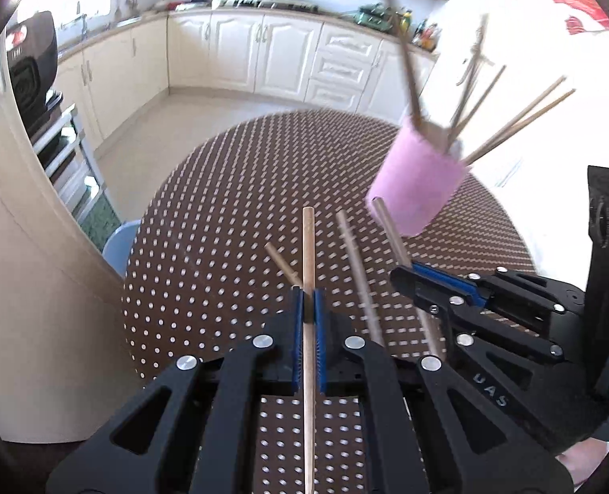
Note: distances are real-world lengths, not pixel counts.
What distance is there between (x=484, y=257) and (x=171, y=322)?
1.175ft

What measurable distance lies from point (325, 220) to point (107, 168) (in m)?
1.472

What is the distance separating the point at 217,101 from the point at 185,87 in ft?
1.254

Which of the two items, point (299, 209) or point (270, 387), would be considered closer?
point (270, 387)

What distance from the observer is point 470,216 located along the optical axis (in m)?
0.304

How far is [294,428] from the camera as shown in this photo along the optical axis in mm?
141

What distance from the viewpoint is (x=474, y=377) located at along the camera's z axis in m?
0.069

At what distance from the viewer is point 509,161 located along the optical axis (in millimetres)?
408

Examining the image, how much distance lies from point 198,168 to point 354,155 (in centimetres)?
20.1

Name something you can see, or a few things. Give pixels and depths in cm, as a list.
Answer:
- pale chopstick [308, 258]: 12.6 cm
- short stick [279, 262]: 20.9 cm
- holder [417, 179]: 19.3 cm

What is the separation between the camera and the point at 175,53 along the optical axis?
1.265 metres

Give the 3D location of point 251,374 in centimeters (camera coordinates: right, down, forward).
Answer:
(-1.5, 3.7, 6.4)

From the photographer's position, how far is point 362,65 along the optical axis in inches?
50.86

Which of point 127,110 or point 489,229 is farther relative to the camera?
point 127,110

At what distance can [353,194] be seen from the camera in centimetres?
27.2

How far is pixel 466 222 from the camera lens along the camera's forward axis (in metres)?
0.293

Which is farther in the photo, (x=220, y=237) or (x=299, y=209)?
(x=299, y=209)

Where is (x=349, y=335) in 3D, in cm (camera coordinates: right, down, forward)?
(1.6, 3.2, 8.5)
